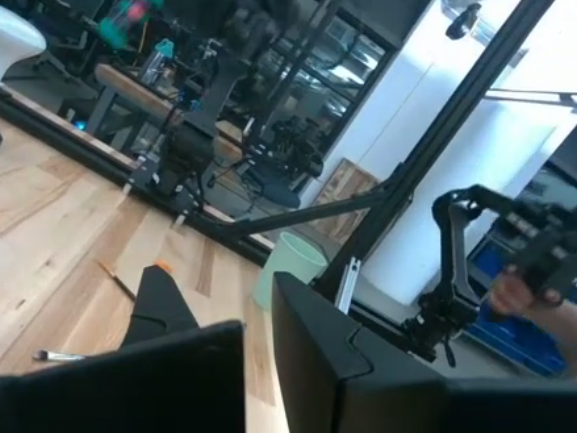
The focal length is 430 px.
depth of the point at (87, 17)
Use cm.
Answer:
Roughly 341.8 centimetres from the viewpoint.
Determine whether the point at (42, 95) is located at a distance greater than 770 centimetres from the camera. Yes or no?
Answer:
No.
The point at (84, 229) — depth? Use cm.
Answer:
52.1 centimetres, roughly.
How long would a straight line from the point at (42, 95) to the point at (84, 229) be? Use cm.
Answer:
Just about 333.7 centimetres.
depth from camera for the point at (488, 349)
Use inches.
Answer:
I'd say 172.4 inches.
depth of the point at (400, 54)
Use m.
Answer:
It's about 3.989 metres away.
